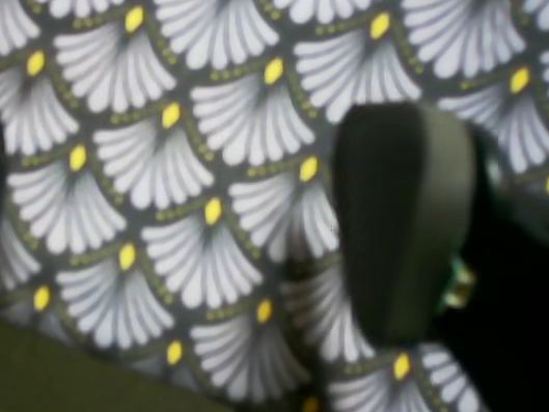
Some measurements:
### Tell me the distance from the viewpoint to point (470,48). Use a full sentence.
As far as I can tell, point (470,48) is 15.1 cm from the camera.

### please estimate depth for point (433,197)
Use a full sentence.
In camera coordinates, point (433,197) has a depth of 7.7 cm.

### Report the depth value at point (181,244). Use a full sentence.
The z-distance from the camera to point (181,244) is 15.1 cm.

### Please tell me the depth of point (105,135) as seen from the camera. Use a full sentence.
Along the camera's viewing axis, point (105,135) is 14.6 cm out.

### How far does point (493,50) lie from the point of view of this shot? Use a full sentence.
The picture puts point (493,50) at a depth of 15.2 cm.

